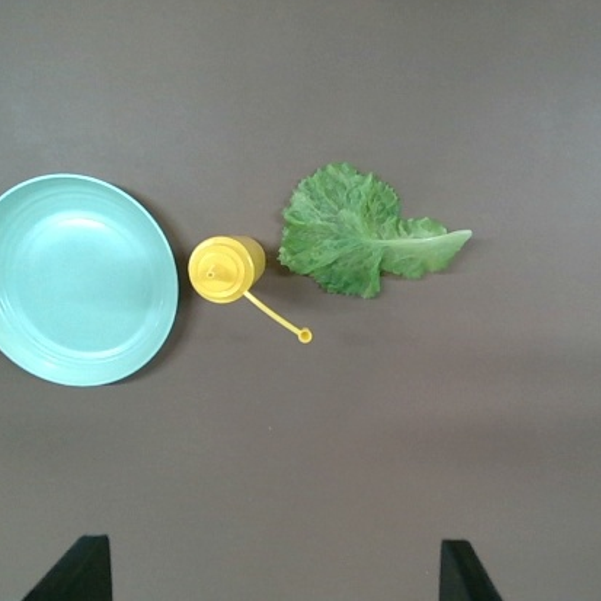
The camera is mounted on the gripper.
Are the jaws nearer the yellow squeeze bottle or the green lettuce leaf?
Nearer: the yellow squeeze bottle
